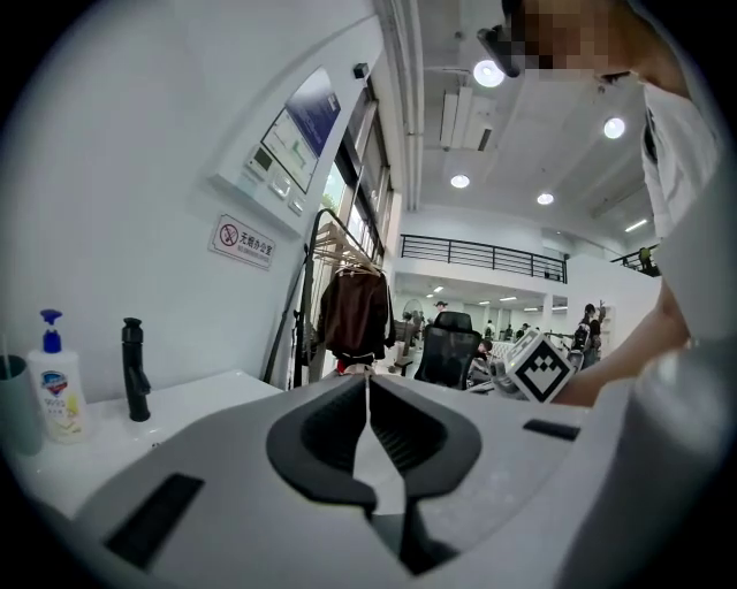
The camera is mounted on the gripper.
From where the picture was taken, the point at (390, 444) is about 0.08 meters away.
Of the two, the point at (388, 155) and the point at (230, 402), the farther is the point at (388, 155).
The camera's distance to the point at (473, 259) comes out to 5.18 meters.
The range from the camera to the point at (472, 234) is 5.29 meters.
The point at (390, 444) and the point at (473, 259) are 6.33 meters apart.
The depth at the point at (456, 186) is 4.76 meters.
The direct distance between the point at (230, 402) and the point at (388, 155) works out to 5.02 meters.
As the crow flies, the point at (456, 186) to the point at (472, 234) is 1.68 meters.
